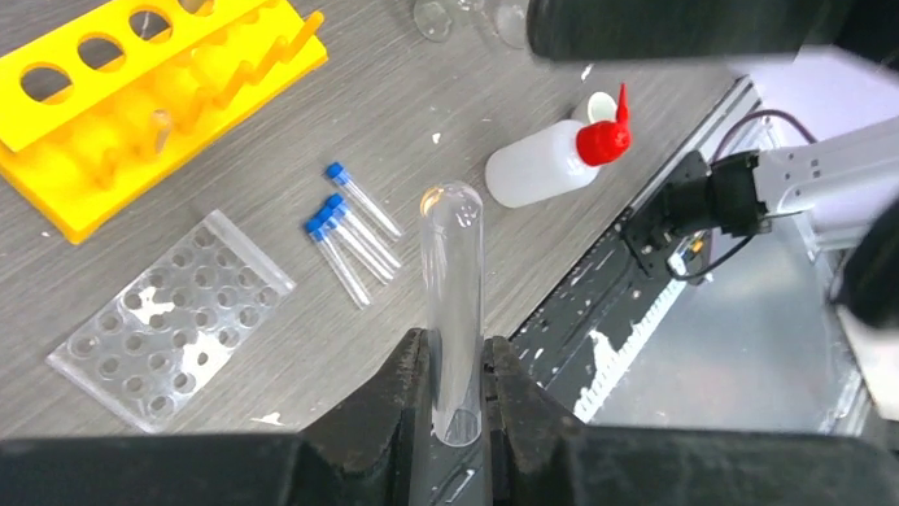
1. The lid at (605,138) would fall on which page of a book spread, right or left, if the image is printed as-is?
right
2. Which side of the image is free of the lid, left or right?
left
